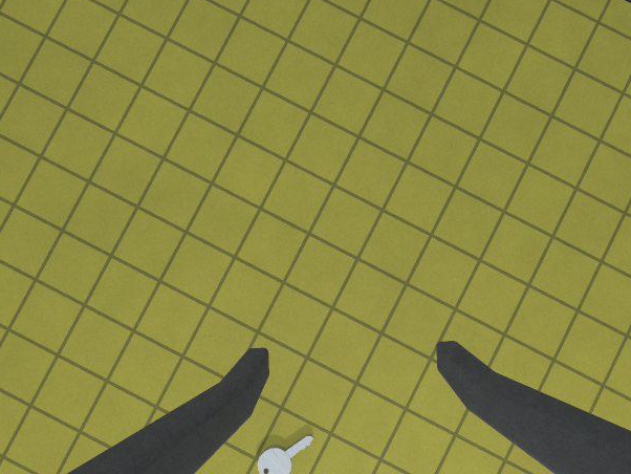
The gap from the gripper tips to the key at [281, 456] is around 151mm.
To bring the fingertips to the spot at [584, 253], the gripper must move 175mm to the right, 35mm up and 105mm forward.
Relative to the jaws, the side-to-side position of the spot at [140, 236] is 147mm to the left.
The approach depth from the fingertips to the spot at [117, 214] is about 100mm.
